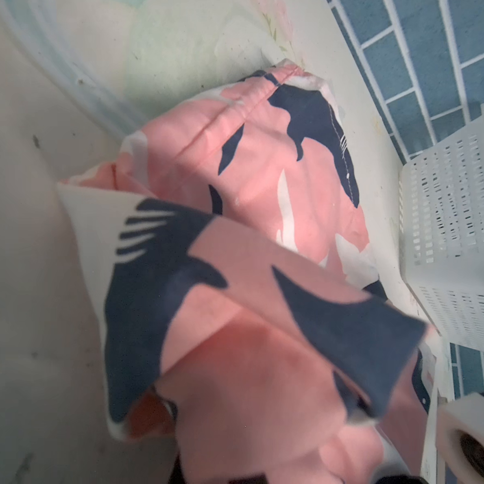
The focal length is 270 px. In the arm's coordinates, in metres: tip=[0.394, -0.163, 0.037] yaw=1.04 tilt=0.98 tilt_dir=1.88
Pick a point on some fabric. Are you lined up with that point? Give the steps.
Fabric: at (244, 147)
Spot straight below the gripper: (175, 391)
Gap right in the image ≈ 0.014 m
Gap up in the image ≈ 0.097 m
Image right, in the arm's axes = (cos(yaw), sin(yaw)) = (cos(1.04), sin(1.04)) = (0.506, 0.862)
Image up, in the arm's axes = (-sin(yaw), cos(yaw)) = (-0.862, 0.506)
Move = gap right · image right + gap up · image up = 0.014 · (0.506, 0.862) + 0.097 · (-0.862, 0.506) = (-0.077, 0.061) m
Target = tip + move = (0.394, -0.163) + (-0.077, 0.061) = (0.317, -0.102) m
Length of the move = √((-0.077)² + 0.061²) = 0.098 m
Lined up (within 0.02 m)? 0.098 ≥ 0.02, so no
